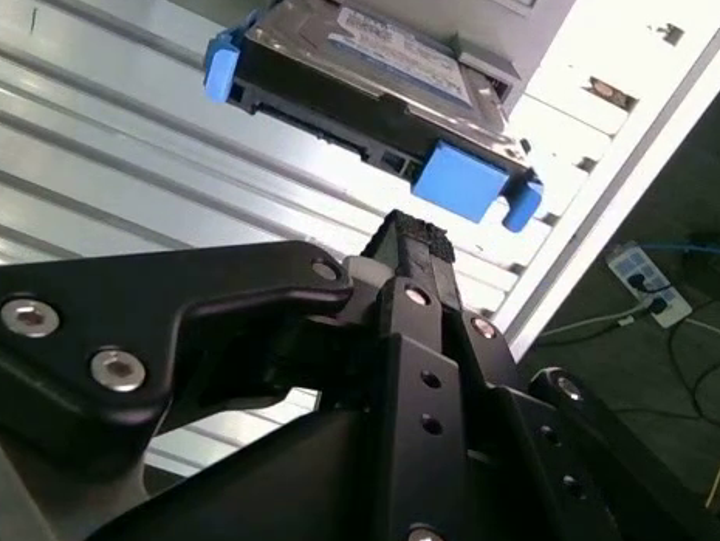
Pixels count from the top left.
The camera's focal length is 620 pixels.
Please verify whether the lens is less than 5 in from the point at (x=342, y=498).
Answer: yes
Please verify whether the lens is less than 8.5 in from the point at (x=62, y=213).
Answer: no
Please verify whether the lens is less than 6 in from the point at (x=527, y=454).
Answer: yes
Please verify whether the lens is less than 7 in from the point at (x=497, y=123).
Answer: no
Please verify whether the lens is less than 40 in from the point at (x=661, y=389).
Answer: no
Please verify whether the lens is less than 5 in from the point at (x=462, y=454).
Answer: yes
